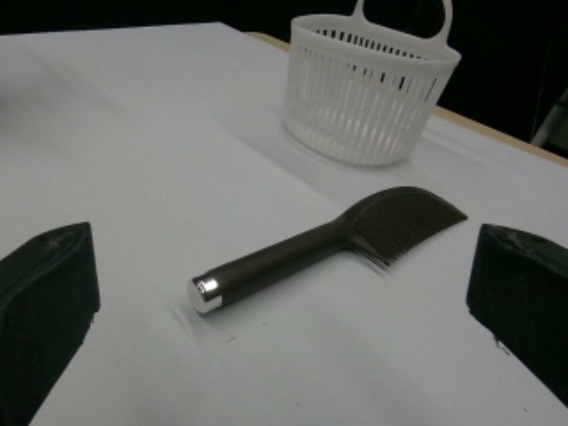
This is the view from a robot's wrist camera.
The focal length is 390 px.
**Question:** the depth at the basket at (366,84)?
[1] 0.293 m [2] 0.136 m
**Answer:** 1

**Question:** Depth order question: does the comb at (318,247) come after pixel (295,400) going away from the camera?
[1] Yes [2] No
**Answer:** 1

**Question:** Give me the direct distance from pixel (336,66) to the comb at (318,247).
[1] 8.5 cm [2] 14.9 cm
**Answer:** 2

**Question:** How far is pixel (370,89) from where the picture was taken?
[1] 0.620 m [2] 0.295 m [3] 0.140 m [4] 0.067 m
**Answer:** 2

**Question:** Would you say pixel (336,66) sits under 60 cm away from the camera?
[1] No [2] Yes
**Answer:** 2

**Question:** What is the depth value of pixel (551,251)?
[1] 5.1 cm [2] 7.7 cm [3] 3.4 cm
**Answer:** 2

